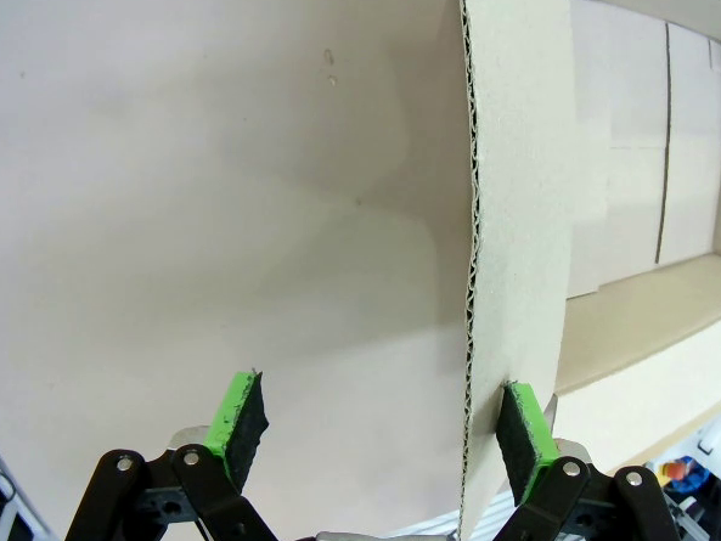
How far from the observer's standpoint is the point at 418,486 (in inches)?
15.10

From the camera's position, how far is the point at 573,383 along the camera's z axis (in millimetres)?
237

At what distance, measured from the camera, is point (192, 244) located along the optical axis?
0.258m

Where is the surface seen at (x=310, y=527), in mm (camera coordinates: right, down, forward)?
(-47, 242, 367)

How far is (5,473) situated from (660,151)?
0.659 metres

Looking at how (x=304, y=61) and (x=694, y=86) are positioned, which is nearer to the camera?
(x=304, y=61)

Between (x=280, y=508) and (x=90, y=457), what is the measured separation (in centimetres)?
17.1

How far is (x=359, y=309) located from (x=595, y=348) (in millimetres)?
167

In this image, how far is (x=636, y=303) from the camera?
317 millimetres

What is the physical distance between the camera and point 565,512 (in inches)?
3.02

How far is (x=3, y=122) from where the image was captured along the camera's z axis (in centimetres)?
19.6

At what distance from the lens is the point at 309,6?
22.8 centimetres

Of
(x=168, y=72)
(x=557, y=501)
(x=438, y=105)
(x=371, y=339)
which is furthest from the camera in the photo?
(x=371, y=339)

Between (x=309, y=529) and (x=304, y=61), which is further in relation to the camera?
(x=309, y=529)

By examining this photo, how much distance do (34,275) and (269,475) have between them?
23.9 centimetres

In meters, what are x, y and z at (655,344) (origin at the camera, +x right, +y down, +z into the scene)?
(0.204, 0.050, 0.254)

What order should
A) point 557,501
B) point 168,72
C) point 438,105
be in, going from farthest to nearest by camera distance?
point 438,105 > point 168,72 > point 557,501

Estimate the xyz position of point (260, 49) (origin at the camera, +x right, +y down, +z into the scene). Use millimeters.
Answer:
(-58, -129, 230)

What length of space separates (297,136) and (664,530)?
253 millimetres

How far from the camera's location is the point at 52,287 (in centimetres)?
23.9

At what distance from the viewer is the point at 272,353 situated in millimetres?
297

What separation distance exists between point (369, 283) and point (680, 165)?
1.075 ft

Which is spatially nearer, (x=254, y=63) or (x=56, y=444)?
(x=254, y=63)
